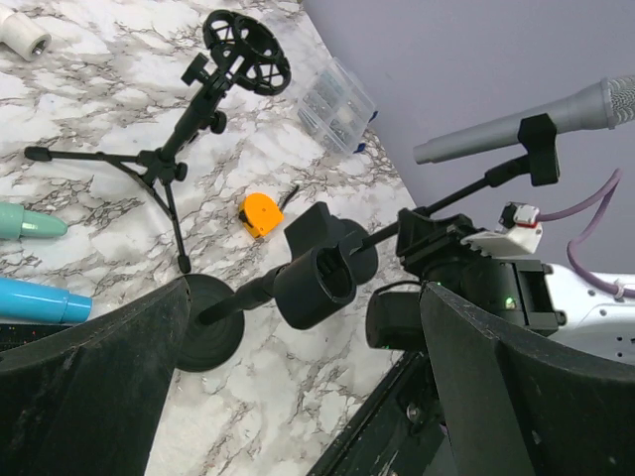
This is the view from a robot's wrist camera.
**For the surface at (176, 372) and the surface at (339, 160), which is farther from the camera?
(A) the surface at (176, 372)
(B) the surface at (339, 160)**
(B) the surface at (339, 160)

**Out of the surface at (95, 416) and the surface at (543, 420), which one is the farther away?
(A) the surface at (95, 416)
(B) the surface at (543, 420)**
(A) the surface at (95, 416)

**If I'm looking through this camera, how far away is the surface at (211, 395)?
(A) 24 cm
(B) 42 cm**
(B) 42 cm

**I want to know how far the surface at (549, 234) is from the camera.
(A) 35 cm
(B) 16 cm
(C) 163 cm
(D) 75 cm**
(D) 75 cm

